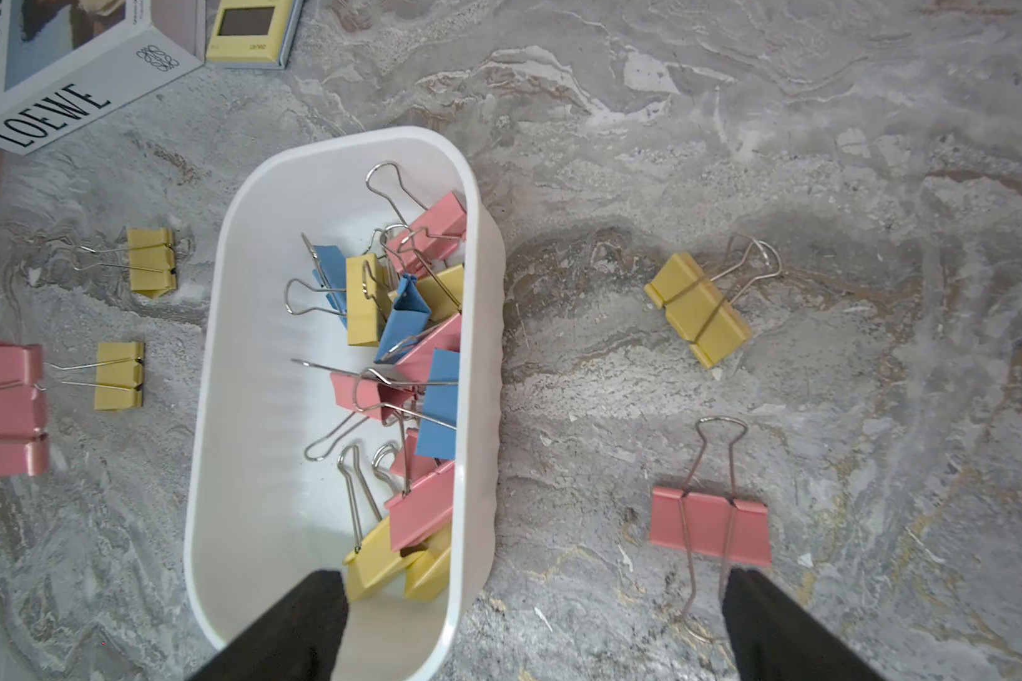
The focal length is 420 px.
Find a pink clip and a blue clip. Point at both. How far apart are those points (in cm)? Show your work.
Pink clip: pixel (418, 510), depth ≈ 22.0 cm
Blue clip: pixel (409, 309), depth ≈ 23.3 cm
Difference in the image plane ≈ 9.9 cm
Depth difference = 23.3 − 22.0 = 1.3 cm
Distance = √(difference in the image plane² + depth difference²) = √(9.9² + 1.3²) = 10.0 cm
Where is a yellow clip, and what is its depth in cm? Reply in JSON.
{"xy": [426, 580], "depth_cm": 22.4}
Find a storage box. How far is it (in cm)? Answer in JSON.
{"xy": [77, 52], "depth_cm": 36.2}
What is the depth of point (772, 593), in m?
0.080
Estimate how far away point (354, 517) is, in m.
0.254
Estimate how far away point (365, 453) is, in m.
0.267
